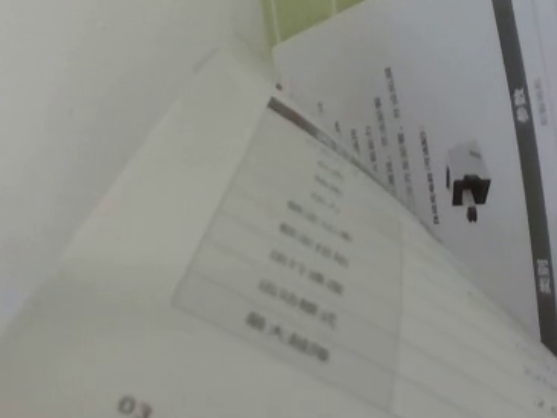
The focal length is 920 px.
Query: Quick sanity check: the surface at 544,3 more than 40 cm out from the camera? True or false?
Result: False.
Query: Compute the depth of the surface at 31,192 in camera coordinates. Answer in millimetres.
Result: Around 342 mm.
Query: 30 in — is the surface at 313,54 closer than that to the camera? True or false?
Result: True.
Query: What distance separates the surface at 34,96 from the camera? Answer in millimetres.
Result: Around 342 mm.
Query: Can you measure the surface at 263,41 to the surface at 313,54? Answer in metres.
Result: Around 0.024 m.
